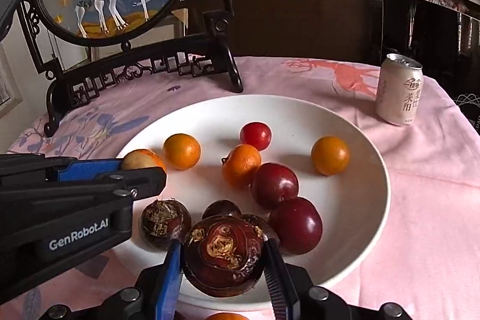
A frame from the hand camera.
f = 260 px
Which image direction, right or left, takes a centred tool toward the chestnut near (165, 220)? left
After exchanging the positions of the dark wrinkled fruit near (223, 247) and the chestnut, would the camera see the chestnut as the nearer of the two? yes
